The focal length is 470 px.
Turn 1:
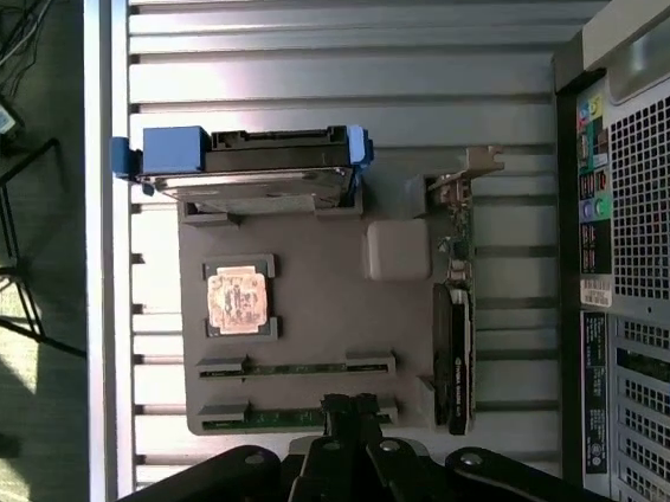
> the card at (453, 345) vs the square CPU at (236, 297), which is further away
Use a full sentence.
Looking at the card at (453, 345) and the square CPU at (236, 297), the one further back is the square CPU.
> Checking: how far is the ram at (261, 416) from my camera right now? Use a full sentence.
The estimated depth of the ram at (261, 416) from the camera is 0.344 metres.
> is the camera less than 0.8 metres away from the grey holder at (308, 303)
Yes
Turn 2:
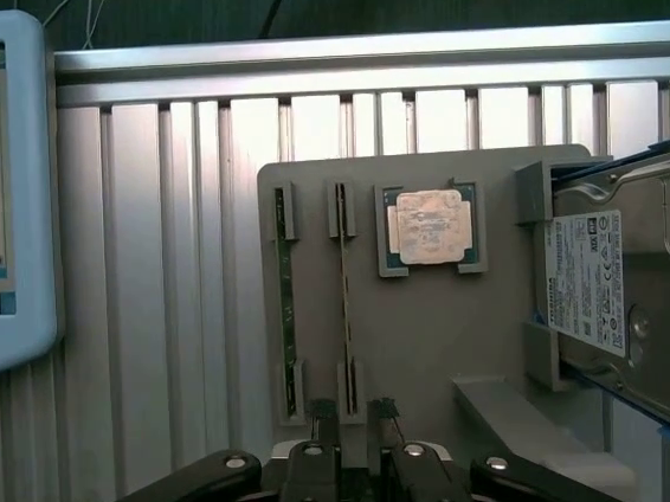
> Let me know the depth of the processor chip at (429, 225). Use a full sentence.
Relative to the camera, the processor chip at (429, 225) sits at a depth of 0.279 metres.
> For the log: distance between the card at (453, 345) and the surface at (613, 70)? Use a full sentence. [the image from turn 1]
From the card at (453, 345) to the surface at (613, 70) it is 0.204 metres.
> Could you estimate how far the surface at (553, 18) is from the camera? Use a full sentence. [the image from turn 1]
The surface at (553, 18) has a depth from the camera of 0.367 metres.
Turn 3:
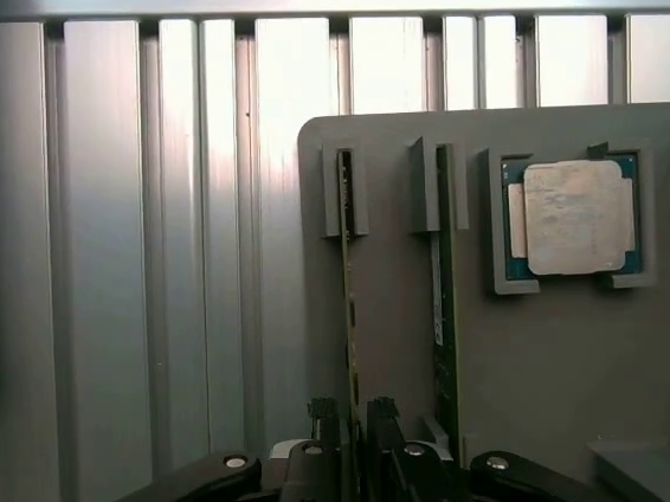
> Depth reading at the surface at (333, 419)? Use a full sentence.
The surface at (333, 419) sits 0.126 metres from the camera.
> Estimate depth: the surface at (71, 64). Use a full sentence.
Looking through the camera, the surface at (71, 64) is about 0.192 metres away.
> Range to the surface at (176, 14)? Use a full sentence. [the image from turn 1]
Measured from the camera, the surface at (176, 14) is 0.368 metres away.
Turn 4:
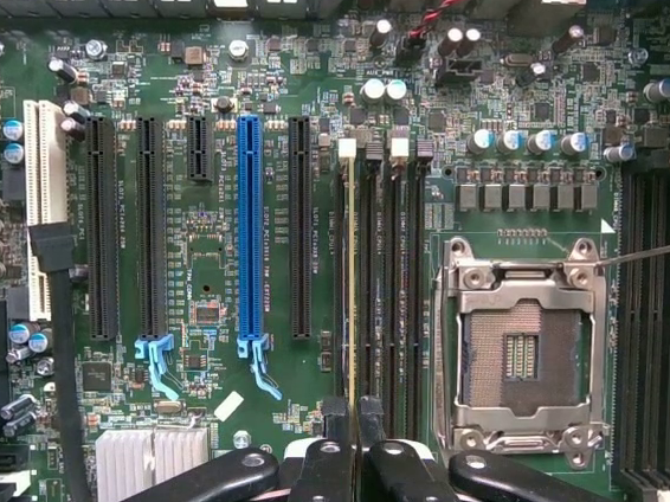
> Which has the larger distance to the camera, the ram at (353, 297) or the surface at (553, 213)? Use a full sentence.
In terms of distance to the camera, between the ram at (353, 297) and the surface at (553, 213) the larger belongs to the surface at (553, 213).
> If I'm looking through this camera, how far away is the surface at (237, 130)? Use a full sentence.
The photo places the surface at (237, 130) at a depth of 0.188 metres.
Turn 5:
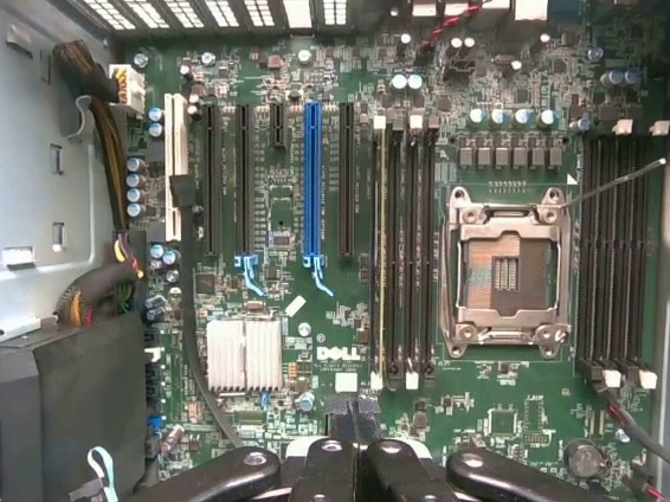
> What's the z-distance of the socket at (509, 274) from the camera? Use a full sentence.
Judging by eye, the socket at (509, 274) is 0.285 metres from the camera.
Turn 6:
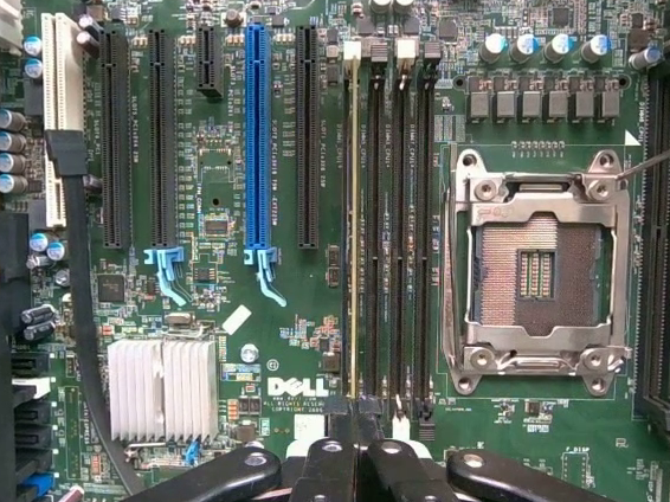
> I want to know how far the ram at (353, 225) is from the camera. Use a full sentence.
The scene depth at the ram at (353, 225) is 0.169 metres.
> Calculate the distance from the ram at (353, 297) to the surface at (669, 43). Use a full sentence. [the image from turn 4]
As the crow flies, the ram at (353, 297) to the surface at (669, 43) is 0.180 metres.
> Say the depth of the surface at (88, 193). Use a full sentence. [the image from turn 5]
The photo places the surface at (88, 193) at a depth of 0.258 metres.
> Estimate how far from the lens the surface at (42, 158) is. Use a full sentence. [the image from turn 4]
Relative to the camera, the surface at (42, 158) sits at a depth of 0.178 metres.
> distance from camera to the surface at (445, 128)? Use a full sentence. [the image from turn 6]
Looking through the camera, the surface at (445, 128) is about 0.198 metres away.
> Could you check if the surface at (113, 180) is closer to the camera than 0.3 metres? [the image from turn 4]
Yes
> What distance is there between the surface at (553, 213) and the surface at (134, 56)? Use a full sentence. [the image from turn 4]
The segment joining the surface at (553, 213) and the surface at (134, 56) has a length of 0.192 metres.
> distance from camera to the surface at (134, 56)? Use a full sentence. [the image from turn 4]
The camera's distance to the surface at (134, 56) comes out to 0.192 metres.
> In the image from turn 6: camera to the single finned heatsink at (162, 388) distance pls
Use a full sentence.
The z-distance from the camera to the single finned heatsink at (162, 388) is 0.198 metres.
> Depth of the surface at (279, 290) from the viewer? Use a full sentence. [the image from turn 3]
The camera sees the surface at (279, 290) at a depth of 0.195 metres.
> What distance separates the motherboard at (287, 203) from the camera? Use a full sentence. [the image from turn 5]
Measured from the camera, the motherboard at (287, 203) is 0.287 metres away.
